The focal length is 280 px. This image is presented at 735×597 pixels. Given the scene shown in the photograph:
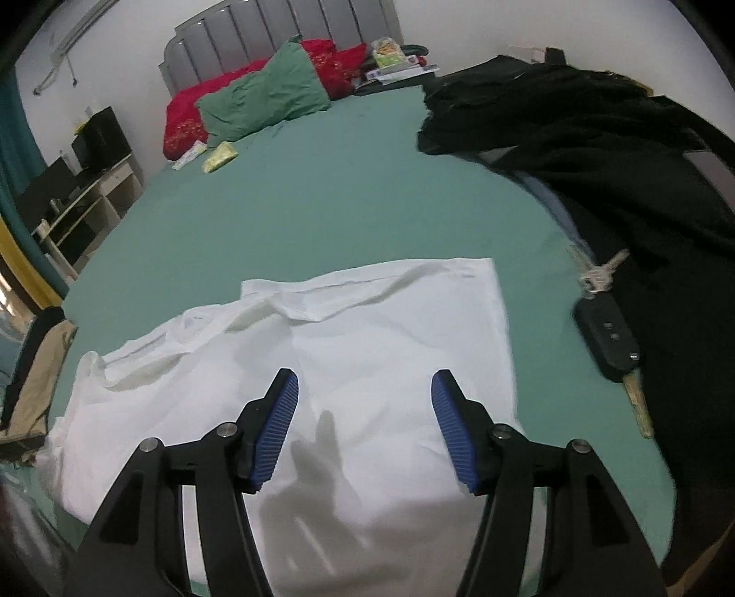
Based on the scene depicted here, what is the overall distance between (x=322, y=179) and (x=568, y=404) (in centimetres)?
39.7

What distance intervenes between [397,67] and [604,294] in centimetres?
121.0

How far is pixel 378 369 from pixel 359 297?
0.193ft

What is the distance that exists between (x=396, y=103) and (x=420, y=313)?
751 mm

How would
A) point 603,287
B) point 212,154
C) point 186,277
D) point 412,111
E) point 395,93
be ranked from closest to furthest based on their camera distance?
point 603,287, point 186,277, point 412,111, point 212,154, point 395,93

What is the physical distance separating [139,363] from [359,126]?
0.610 meters

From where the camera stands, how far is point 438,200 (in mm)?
276

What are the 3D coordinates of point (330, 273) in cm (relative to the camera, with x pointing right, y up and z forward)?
(-3.0, 2.8, 24.3)

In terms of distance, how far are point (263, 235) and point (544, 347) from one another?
1.010ft

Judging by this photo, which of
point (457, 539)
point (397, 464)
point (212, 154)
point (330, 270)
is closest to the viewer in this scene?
point (457, 539)

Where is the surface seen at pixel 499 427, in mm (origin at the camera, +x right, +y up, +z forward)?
(42, -38, 75)

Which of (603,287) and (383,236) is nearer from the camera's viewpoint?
(603,287)

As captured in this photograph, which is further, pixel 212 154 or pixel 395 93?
pixel 395 93

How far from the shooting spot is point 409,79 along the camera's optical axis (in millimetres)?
837

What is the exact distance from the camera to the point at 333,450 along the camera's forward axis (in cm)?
14.1

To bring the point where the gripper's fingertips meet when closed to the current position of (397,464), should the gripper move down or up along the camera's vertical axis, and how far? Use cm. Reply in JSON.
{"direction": "down", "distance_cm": 4.6}

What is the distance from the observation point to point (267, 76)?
76.0cm

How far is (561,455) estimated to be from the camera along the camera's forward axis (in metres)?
0.062

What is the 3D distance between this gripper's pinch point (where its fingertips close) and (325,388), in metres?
0.049

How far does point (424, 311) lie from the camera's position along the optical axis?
0.191m

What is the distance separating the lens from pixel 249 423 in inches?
3.13

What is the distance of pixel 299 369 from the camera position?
182 millimetres

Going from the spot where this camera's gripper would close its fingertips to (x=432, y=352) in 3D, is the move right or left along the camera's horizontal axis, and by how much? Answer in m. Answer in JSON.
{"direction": "right", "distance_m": 0.040}

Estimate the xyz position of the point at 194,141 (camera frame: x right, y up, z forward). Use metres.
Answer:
(-0.842, 0.808, 1.028)

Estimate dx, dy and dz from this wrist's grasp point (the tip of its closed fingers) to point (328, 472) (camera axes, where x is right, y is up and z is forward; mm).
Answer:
(-21, -53, 3)

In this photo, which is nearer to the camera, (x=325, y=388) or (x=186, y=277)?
(x=325, y=388)

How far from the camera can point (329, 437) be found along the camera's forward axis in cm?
14.6
